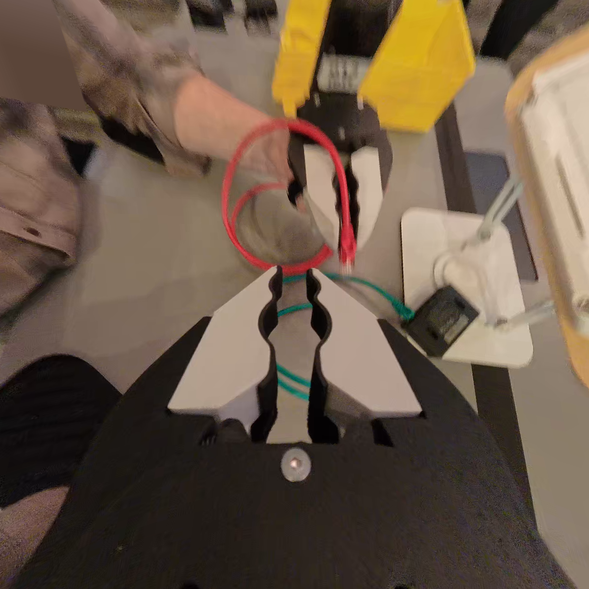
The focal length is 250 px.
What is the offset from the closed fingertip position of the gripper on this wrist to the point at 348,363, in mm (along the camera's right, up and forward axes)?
(16, -36, -76)

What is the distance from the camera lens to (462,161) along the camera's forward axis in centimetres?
43.3

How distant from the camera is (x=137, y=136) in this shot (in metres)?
0.391

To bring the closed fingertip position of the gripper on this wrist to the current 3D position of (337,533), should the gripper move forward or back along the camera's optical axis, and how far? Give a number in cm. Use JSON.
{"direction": "back", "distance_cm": 11.1}

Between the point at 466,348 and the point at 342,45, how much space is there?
1.121 ft

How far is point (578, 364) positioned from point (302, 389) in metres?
0.233

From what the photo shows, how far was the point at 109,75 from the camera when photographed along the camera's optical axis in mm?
313

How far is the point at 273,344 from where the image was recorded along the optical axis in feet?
1.025

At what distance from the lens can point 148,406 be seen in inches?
2.51

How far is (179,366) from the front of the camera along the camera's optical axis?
0.245ft

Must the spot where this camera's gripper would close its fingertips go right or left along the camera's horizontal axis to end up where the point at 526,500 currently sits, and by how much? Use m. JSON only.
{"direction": "right", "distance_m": 0.254}

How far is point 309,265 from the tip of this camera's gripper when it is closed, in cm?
18.5

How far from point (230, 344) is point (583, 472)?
44.6cm

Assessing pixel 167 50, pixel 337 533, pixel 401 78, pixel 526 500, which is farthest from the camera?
pixel 401 78

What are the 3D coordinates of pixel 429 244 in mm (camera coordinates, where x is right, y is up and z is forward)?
(202, 75, 368)

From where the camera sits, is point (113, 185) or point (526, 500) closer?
point (526, 500)

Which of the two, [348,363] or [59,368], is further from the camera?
[59,368]

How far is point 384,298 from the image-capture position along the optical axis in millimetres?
340

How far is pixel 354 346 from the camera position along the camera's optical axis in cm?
8.3

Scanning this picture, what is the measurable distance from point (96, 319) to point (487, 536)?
389 millimetres

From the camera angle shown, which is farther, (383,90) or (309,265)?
(383,90)

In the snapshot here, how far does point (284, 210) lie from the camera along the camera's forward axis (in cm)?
38.1

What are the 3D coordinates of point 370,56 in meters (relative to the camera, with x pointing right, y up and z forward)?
(0.057, 0.181, 0.188)

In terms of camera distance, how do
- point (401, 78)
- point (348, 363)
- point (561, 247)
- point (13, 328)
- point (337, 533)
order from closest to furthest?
point (337, 533), point (348, 363), point (561, 247), point (13, 328), point (401, 78)

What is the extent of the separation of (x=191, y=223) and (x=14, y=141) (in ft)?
0.609

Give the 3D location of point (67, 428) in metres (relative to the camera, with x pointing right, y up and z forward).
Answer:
(-0.233, -0.137, 0.254)

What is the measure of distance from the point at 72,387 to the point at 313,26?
2.319ft
